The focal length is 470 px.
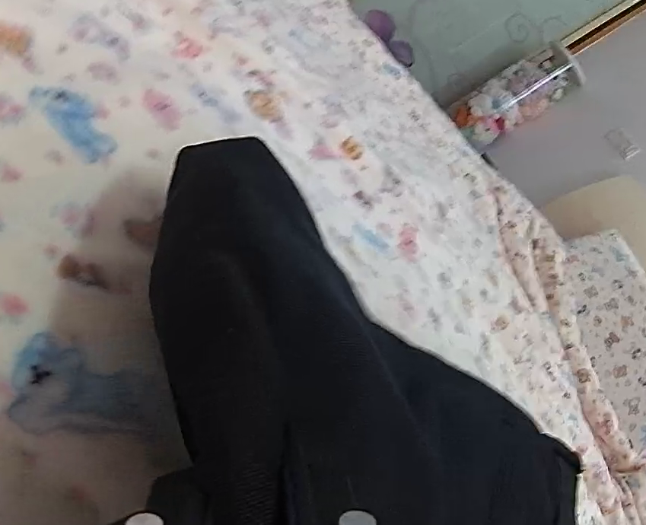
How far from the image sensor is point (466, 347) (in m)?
0.45

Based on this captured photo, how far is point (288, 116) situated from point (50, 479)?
33.0 cm

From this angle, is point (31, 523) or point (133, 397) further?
point (133, 397)

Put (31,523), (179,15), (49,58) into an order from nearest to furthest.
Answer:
1. (31,523)
2. (49,58)
3. (179,15)

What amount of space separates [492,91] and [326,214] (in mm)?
1886

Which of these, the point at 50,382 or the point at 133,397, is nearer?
the point at 50,382

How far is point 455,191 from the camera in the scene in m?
0.85

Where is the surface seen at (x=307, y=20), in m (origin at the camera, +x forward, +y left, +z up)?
(0.777, 0.013, 0.444)

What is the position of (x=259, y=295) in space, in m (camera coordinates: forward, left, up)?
(0.143, 0.019, -0.010)

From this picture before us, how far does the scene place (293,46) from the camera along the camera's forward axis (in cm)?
58.9

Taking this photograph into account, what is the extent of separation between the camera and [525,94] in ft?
6.02

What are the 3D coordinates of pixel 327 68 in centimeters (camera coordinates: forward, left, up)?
(64.9, -1.4, 28.5)

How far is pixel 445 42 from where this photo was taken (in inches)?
77.12

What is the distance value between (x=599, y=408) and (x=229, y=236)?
0.98 metres

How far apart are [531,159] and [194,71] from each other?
6.089 feet

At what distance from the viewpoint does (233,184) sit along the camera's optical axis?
0.559 ft

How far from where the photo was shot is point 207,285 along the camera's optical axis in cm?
13.5

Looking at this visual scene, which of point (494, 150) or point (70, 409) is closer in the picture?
point (70, 409)

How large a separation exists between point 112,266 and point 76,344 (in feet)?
0.13

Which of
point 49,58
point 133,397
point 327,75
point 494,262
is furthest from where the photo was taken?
point 494,262

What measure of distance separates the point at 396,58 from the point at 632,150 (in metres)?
1.11

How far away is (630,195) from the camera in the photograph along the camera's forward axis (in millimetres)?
1367

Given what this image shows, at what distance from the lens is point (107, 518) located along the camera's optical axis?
111 mm
